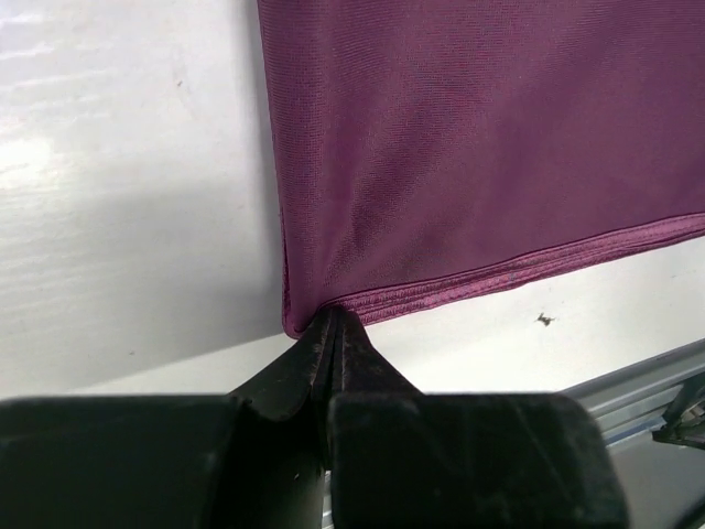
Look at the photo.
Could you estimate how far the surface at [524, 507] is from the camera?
28mm
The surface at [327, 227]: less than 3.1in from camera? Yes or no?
no
